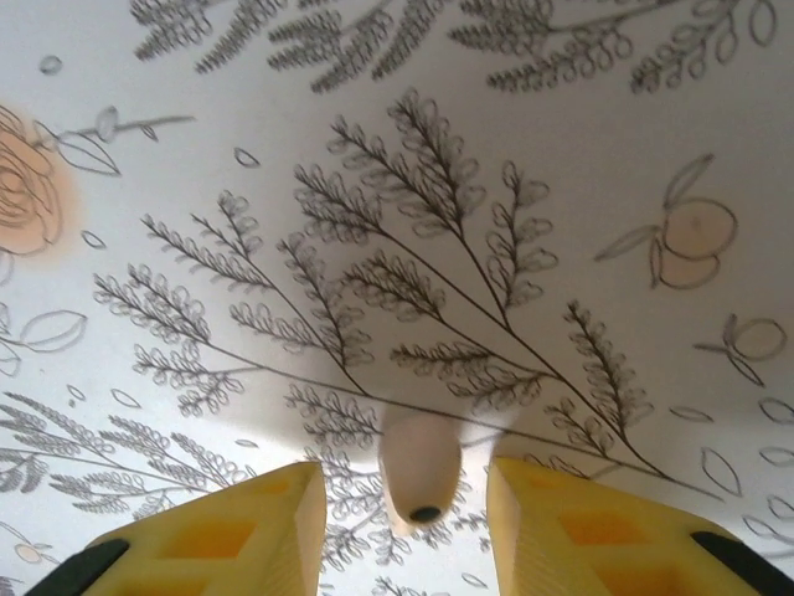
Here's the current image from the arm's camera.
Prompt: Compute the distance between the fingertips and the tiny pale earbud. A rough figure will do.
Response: 1 cm.

